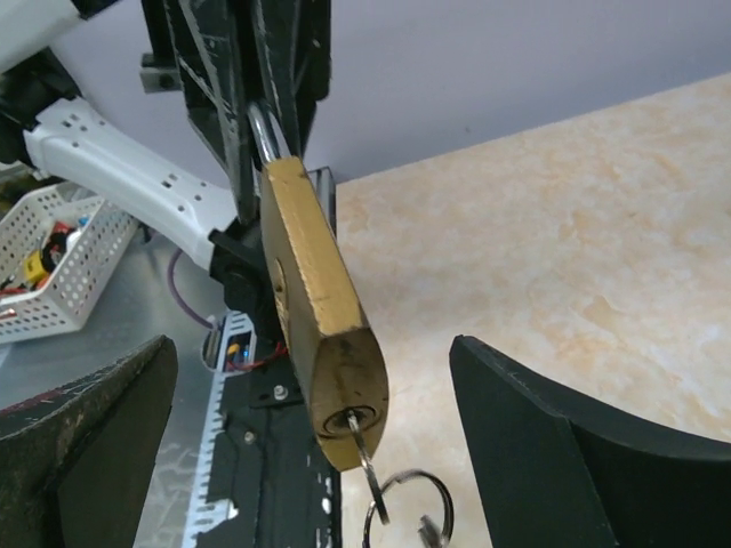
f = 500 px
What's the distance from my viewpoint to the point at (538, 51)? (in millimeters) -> Estimated at 660mm.
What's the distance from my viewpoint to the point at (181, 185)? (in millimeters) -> Estimated at 419mm.
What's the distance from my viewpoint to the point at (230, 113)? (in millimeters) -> Estimated at 145mm.
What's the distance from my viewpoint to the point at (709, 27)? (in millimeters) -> Estimated at 652mm.
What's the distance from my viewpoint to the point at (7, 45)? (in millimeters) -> Estimated at 327mm.
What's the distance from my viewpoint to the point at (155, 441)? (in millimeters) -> Estimated at 125mm.
